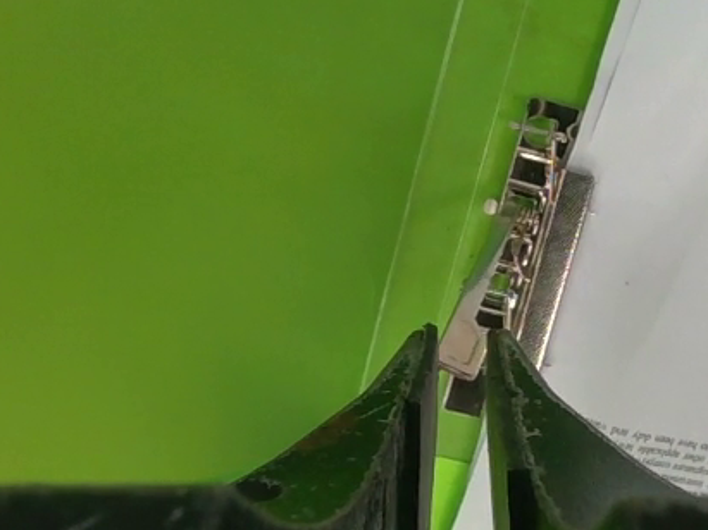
the depth at the metal clip near column 541, row 214? (in centimeters) A rough figure will do. Return JSON.
Answer:
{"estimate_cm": 21}
Would you say the spot at pixel column 288, row 23 lies more than 11 cm from where the camera is? Return JSON.
Answer:
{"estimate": true}
Depth to the spot at pixel column 145, row 293, please. (in centimeters) A rough figure will do. Return JSON.
Answer:
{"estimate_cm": 23}
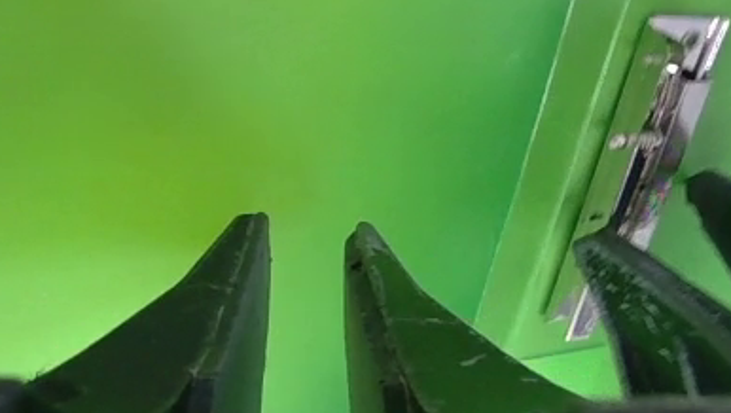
the depth at the clip near column 654, row 127? (in centimeters) A rough figure will do. Return JSON.
Answer:
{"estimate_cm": 23}
Would you say the spot at pixel column 288, row 163 lies more than 11 cm from where the camera is? Return JSON.
Answer:
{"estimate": true}
Depth to the spot at pixel column 468, row 233, please. (in centimeters) A rough figure will do. Return JSON.
Answer:
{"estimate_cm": 23}
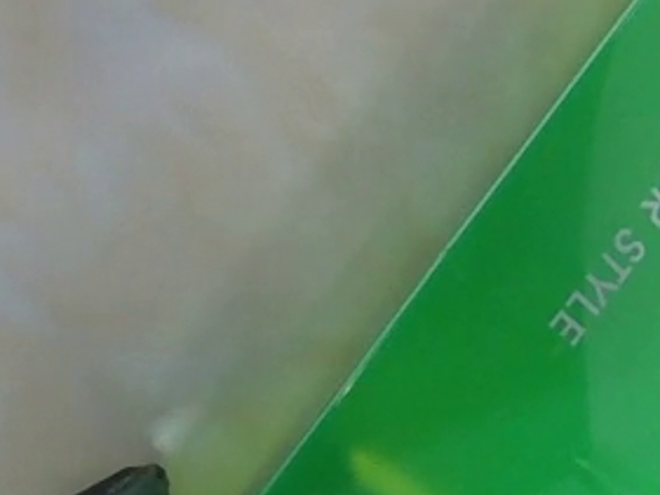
the depth at the spot at pixel column 560, row 296? (in centimeters) A rough figure will do. Return JSON.
Answer:
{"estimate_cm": 17}
Would you say the spot at pixel column 113, row 69 lies more than 10 cm from where the camera is? Return JSON.
Answer:
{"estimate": true}
Depth to the spot at pixel column 283, row 22, please. (in centimeters) A rough figure will do. Return JSON.
Answer:
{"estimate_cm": 14}
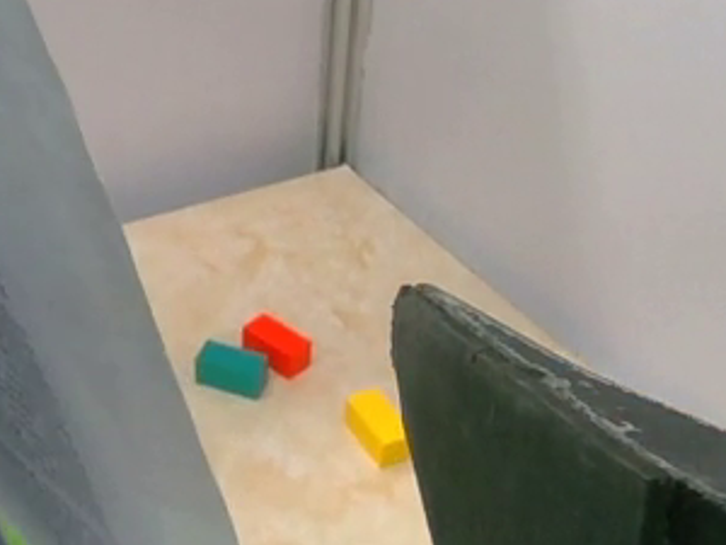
the depth at the spot at pixel column 550, row 425? (in centimeters) A rough figure will do. Return JSON.
Answer:
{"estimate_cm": 11}
Would you say the spot at pixel column 325, row 8 lies more than 200 cm from where the camera is? Return JSON.
Answer:
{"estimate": false}
Depth to the spot at pixel column 690, row 224, please. (in centimeters) A rough figure will do. Return JSON.
Answer:
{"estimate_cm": 77}
